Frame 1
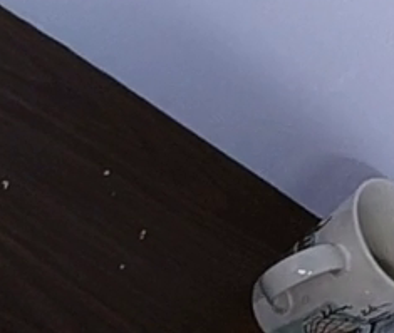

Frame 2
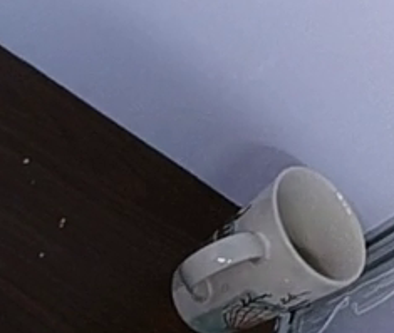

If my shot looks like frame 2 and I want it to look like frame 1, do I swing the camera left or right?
left
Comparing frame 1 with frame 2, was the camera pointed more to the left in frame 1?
yes
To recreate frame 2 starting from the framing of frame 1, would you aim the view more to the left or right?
right
